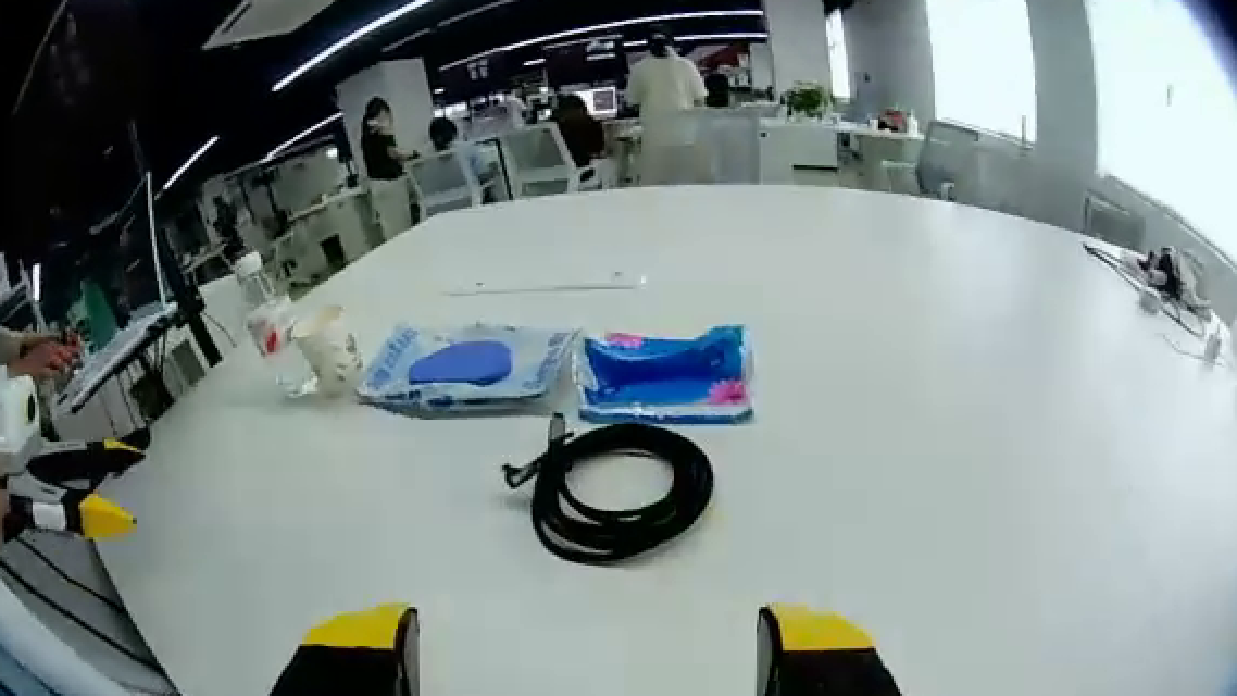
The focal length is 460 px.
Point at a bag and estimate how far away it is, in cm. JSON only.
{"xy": [468, 364], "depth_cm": 41.4}
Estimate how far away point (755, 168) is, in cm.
135.9
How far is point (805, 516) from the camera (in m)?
0.237
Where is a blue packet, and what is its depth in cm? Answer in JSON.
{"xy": [666, 373], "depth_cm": 35.1}
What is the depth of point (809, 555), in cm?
21.6
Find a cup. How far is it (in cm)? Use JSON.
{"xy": [329, 351], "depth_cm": 41.9}
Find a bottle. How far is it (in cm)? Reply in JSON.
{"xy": [268, 336], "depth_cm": 41.7}
